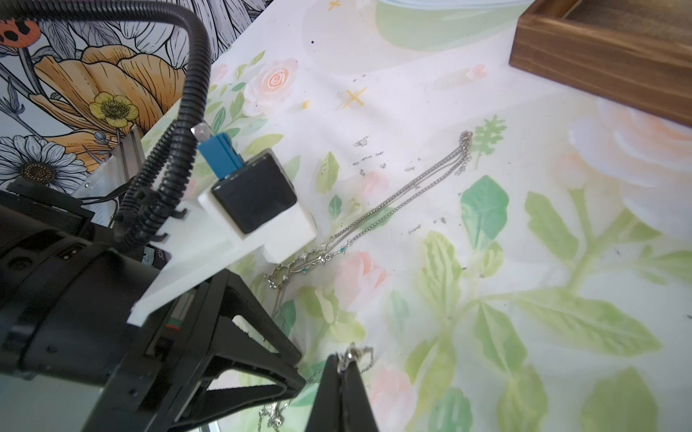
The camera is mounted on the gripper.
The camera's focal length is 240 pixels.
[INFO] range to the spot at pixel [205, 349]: 11.7 cm.
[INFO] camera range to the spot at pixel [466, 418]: 14.0 cm.
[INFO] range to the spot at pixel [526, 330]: 14.3 cm.
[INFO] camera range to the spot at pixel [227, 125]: 34.2 cm.
